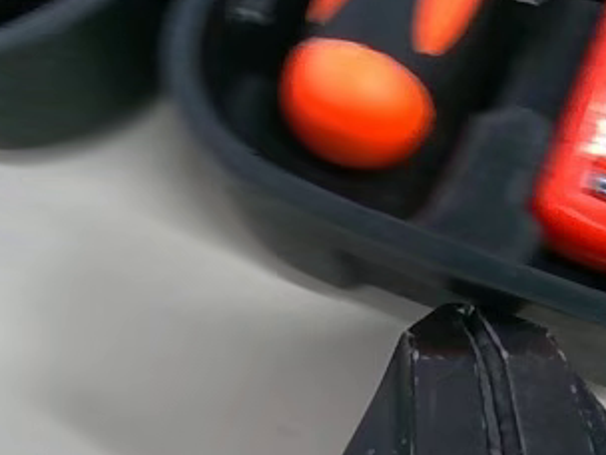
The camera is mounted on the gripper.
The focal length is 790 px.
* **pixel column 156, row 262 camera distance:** 4.9 inches.
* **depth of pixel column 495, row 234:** 3.9 inches.
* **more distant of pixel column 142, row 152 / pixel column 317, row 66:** Pixel column 142, row 152.
